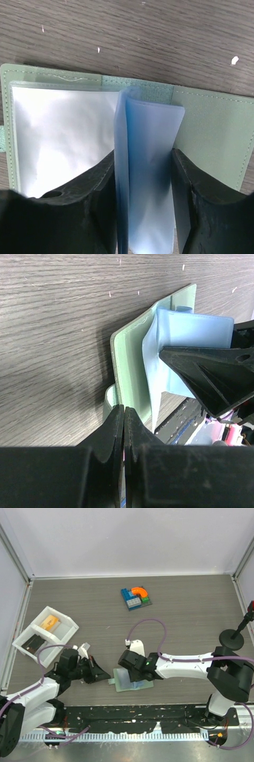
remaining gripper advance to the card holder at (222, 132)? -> 1 centimeter
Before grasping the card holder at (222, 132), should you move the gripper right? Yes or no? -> yes
